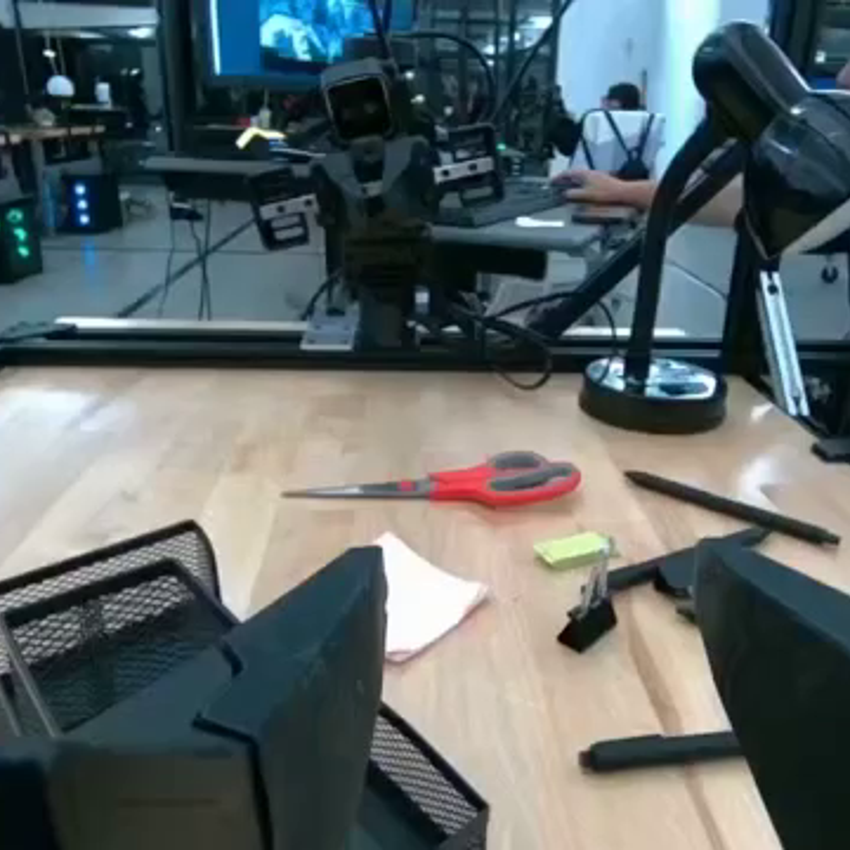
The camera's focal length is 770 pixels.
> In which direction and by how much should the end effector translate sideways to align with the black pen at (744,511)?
Right 16.9 cm.
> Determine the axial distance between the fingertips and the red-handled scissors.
Roughly 37.0 cm.
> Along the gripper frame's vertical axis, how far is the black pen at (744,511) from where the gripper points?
Down 15.9 cm.
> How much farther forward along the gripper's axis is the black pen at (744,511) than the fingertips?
Roughly 34.9 cm.
